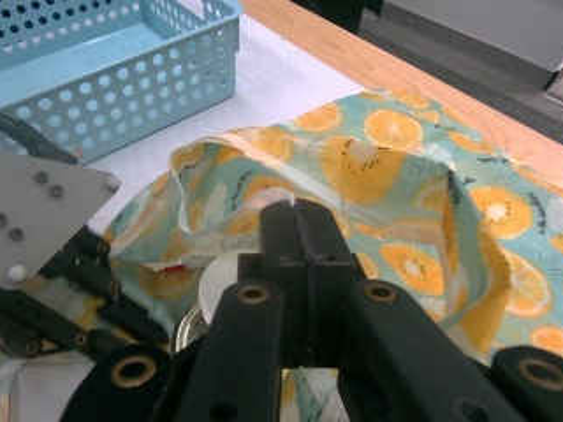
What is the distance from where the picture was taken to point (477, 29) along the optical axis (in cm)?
151.3

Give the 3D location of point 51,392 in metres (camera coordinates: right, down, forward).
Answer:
(-0.132, 0.105, 0.210)

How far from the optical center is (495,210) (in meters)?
0.296

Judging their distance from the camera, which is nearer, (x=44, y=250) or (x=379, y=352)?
(x=379, y=352)

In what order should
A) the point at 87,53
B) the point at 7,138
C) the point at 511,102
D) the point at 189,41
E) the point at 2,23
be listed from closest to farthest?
the point at 7,138 → the point at 189,41 → the point at 2,23 → the point at 87,53 → the point at 511,102

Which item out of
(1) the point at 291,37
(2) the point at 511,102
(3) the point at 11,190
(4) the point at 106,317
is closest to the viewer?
(3) the point at 11,190

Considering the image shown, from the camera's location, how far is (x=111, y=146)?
0.320 meters

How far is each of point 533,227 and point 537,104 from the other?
1.380 m

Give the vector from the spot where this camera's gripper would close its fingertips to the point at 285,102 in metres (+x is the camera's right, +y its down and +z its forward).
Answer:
(0.002, -0.112, 0.261)

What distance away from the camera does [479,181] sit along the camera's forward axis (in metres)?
0.312

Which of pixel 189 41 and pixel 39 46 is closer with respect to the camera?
pixel 189 41

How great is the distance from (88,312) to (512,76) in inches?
67.45

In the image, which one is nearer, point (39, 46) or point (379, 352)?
point (379, 352)

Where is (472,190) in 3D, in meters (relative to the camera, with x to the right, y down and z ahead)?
(0.149, -0.016, 0.309)

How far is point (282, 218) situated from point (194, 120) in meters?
0.273

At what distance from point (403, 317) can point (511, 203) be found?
0.279m

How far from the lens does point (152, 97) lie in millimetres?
314

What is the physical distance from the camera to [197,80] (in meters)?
0.331

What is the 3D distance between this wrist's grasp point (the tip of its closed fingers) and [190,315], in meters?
0.130

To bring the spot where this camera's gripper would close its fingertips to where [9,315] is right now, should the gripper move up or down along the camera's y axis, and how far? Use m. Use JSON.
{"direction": "down", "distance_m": 0.041}

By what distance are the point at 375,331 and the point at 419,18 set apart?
1884mm

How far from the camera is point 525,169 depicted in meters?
0.345

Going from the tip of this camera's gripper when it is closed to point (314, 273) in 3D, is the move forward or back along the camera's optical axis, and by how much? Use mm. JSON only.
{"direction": "back", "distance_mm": 32}

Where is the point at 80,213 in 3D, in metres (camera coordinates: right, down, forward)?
(-0.081, 0.001, 0.149)

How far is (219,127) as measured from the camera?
1.151 feet

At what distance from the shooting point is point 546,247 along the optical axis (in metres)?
0.278

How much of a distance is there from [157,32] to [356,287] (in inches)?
18.22
